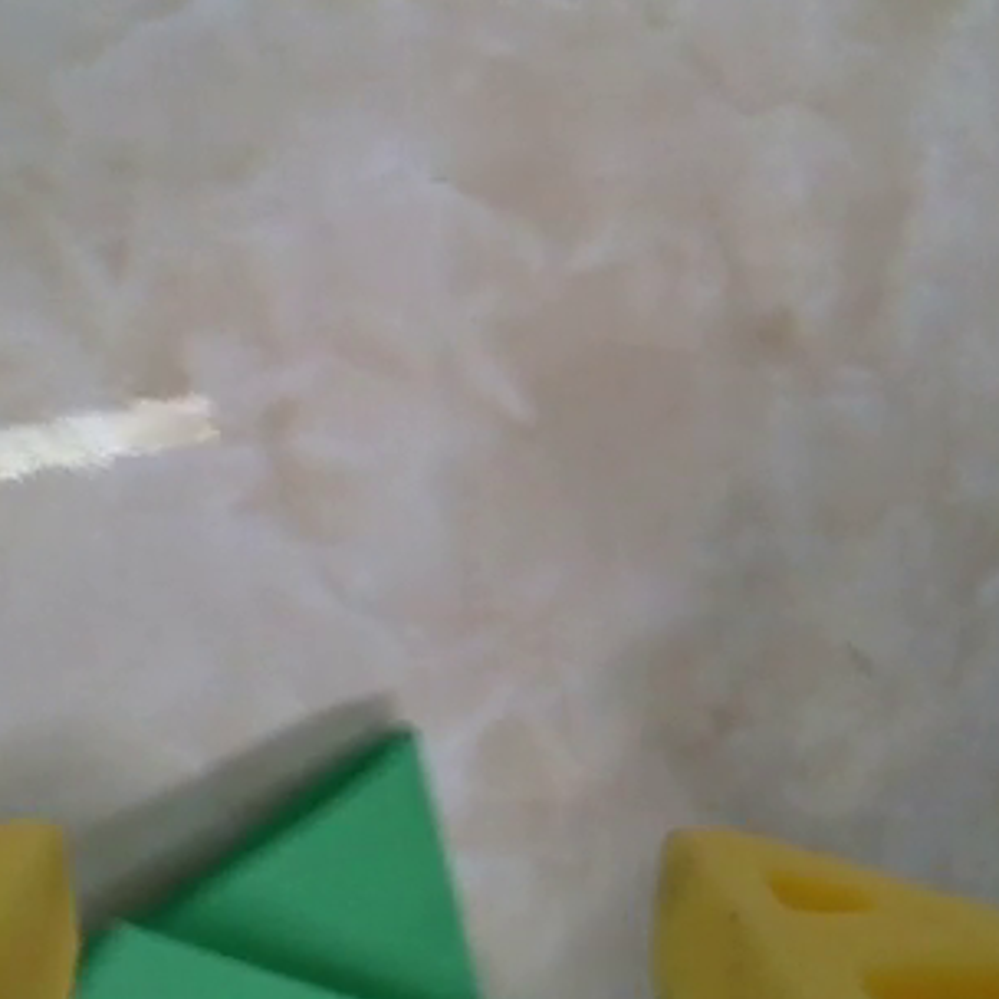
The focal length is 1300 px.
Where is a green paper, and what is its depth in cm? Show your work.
Position in the image: (336, 898)
Opposite edges: (310, 980), (389, 736)
Span in the image = sqrt((389 - 310)^2 + (980 - 736)^2) = 256 px
Real span: about 3.7 cm
Depth = focal length * real span / span in the image = 1300 * 3.7 / 256 = 18.8 cm
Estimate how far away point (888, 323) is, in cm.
30.7
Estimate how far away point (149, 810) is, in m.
0.179
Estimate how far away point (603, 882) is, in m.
0.238
